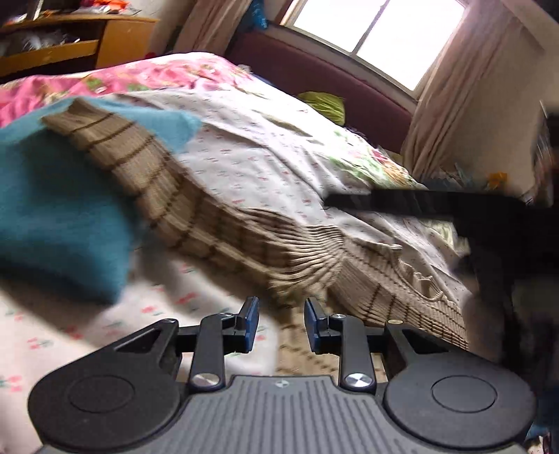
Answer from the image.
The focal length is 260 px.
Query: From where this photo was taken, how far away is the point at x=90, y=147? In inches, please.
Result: 6.1
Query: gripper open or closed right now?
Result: Open
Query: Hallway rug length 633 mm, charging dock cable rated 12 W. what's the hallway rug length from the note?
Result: 633 mm
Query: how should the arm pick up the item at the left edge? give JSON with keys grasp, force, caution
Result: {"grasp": "pinch a fold near the edge", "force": "light", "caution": "lift slowly so it doesn't drag the sheet underneath"}
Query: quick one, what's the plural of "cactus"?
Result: The plural of "cactus" is "cacti" or "cactuses".
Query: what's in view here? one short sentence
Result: A bed with a patterned white sheet, a brownish striped garment, a teal cloth, a green cushion, curtains, a window and a black gripper.
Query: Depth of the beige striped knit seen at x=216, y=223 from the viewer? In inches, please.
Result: 9.7
